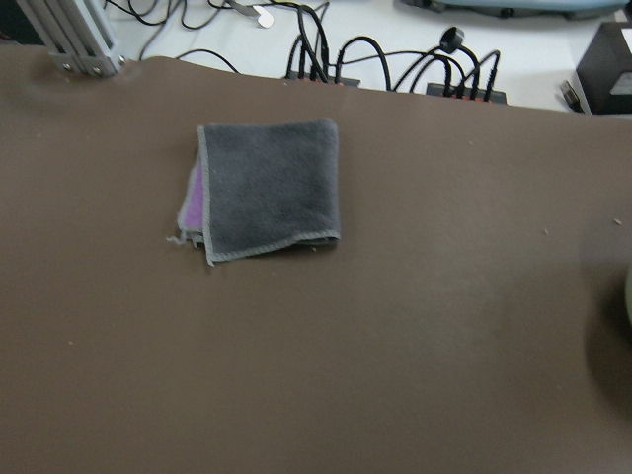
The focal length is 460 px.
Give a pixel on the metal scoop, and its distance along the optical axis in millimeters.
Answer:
I can't spot any metal scoop.
